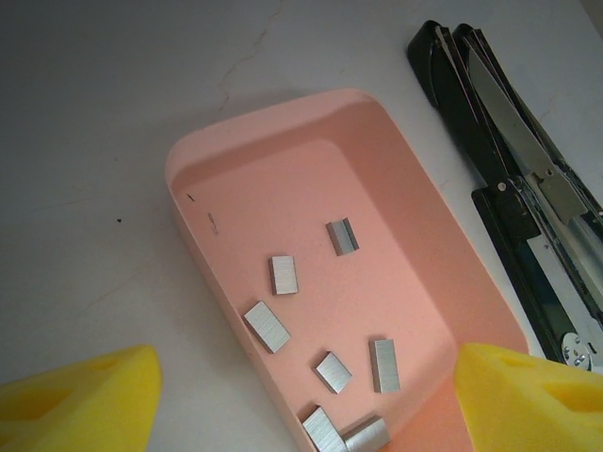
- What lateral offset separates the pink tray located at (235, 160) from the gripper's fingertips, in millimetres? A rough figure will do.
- left by 39 mm
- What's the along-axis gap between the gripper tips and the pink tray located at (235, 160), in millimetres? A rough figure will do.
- approximately 128 mm
